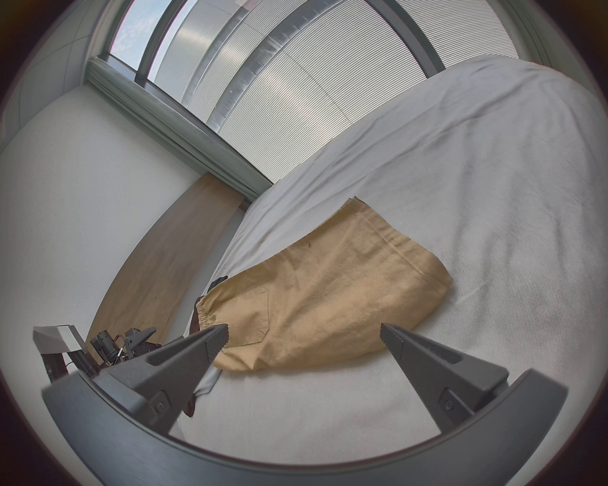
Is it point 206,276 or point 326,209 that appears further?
point 206,276

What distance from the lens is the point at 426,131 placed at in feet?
0.93

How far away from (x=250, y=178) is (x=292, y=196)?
2.346 feet

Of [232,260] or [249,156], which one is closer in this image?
[232,260]

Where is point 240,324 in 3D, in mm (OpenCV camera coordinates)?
(-123, 159, 290)

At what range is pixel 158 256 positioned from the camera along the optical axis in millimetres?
753

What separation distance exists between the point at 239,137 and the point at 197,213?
0.64m

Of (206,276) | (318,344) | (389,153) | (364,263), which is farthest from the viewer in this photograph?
(206,276)

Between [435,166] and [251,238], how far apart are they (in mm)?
685

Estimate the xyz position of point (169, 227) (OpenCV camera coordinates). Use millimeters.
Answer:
(-838, -100, 855)

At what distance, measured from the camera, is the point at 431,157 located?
0.23 m

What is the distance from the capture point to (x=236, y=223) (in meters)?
1.22

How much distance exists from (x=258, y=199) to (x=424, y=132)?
114.9cm

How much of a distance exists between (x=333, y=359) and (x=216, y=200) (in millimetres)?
1303

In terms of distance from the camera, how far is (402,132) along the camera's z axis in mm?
354

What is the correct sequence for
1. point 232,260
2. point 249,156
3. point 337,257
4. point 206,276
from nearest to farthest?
1. point 337,257
2. point 232,260
3. point 206,276
4. point 249,156

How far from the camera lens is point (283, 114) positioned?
89.8cm

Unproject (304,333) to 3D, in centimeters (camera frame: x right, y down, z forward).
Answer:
(0.1, 11.6, 19.6)

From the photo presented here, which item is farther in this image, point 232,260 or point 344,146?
point 232,260

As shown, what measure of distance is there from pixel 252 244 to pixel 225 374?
18.36 inches

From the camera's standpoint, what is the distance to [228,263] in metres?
0.77

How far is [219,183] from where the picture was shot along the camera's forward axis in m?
1.22

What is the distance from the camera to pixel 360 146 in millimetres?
492
